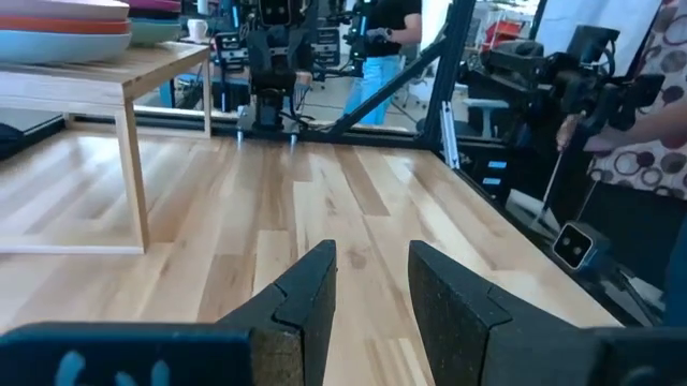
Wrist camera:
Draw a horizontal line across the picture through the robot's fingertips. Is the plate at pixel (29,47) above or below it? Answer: above
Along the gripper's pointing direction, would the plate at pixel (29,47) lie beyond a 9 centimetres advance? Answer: yep
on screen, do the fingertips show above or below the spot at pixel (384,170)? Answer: below
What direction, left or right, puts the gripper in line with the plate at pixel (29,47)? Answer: left
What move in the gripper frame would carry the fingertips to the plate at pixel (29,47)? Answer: left 25.6 centimetres, up 7.2 centimetres and forward 19.2 centimetres
